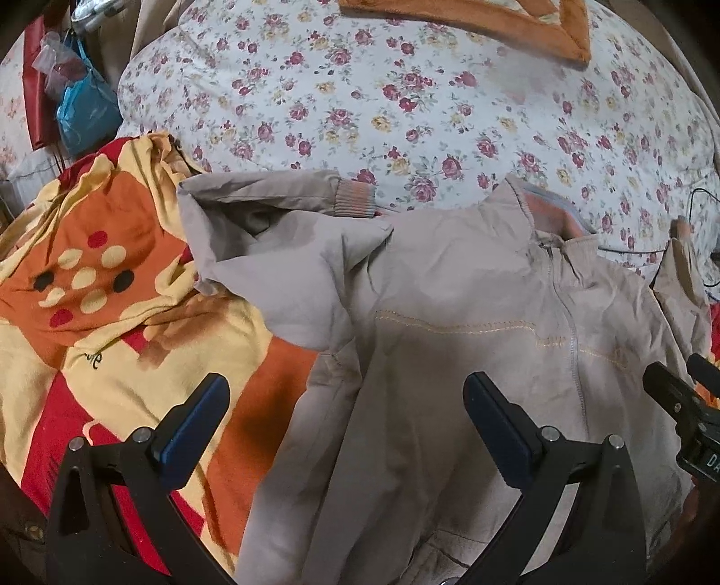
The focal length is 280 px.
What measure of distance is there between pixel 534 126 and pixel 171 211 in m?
0.511

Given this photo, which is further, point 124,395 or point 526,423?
point 124,395

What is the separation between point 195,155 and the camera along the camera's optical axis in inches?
14.35

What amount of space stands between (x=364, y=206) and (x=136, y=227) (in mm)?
293

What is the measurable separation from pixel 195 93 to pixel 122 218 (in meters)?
0.259

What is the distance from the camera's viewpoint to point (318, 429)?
0.420ft

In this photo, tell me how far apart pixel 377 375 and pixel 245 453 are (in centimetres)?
9.2

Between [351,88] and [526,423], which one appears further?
[351,88]

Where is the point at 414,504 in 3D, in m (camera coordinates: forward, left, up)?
(0.099, -0.031, -0.098)

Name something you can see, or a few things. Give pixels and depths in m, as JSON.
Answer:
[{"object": "orange-and-red blanket", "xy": [112, 315], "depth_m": 0.204}]

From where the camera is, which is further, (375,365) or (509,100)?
(509,100)

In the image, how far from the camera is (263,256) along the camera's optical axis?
161 mm

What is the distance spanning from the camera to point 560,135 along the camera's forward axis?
0.255m

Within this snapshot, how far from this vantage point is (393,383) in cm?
15.1

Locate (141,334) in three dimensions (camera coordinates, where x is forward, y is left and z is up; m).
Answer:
(0.206, 0.192, -0.037)

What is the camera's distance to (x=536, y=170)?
271mm

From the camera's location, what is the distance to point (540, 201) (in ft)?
0.879

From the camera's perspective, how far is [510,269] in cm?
24.5
